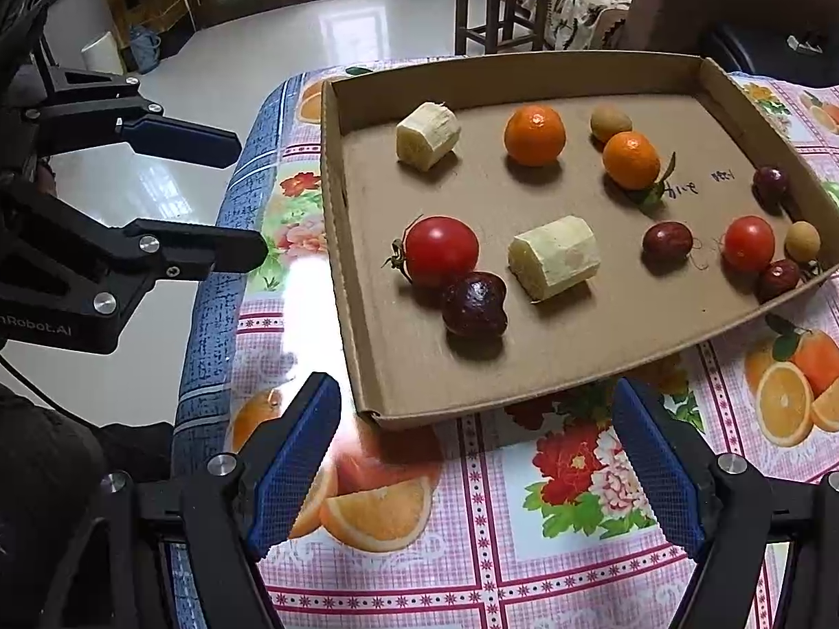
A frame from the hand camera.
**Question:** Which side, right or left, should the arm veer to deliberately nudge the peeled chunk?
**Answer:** right

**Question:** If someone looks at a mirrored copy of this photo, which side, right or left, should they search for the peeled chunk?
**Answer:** left

